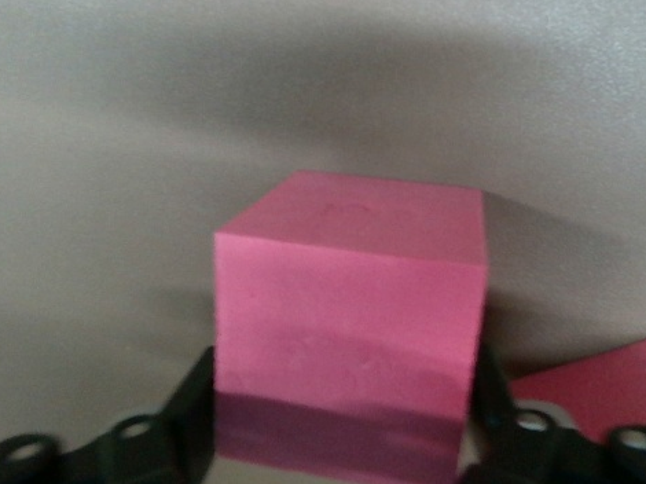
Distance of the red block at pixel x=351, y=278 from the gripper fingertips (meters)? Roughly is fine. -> Estimated at 0.07 meters.
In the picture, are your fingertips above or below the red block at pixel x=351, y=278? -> The fingertips appear below the red block at pixel x=351, y=278 in the picture.
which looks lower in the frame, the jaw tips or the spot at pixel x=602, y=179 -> The jaw tips are lower in the frame.
